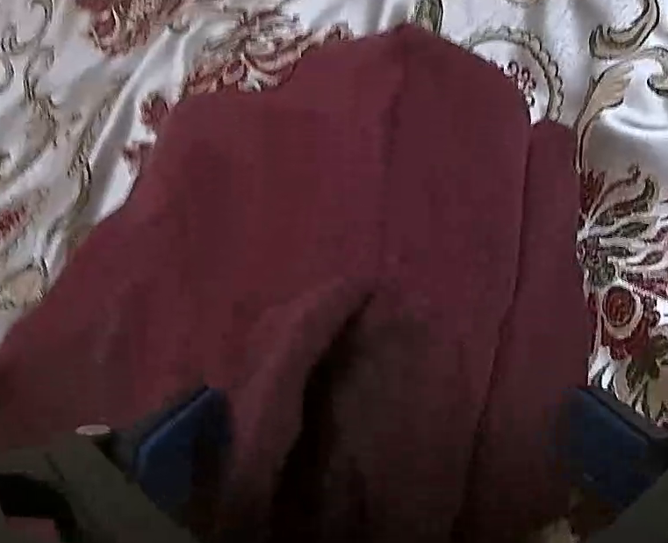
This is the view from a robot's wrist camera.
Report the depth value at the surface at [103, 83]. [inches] 19.7
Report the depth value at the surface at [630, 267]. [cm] 21.0
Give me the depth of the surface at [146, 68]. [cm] 44.5
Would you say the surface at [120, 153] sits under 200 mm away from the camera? no
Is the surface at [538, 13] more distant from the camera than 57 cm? no
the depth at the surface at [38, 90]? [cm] 53.7
